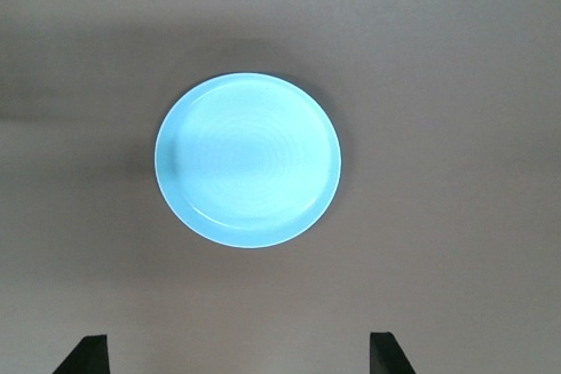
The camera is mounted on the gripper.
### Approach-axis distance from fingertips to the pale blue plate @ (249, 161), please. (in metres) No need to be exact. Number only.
0.30

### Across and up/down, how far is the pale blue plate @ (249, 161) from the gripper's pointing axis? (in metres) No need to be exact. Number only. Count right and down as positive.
-0.01, -0.04

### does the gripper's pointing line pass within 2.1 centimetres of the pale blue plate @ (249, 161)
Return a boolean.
False

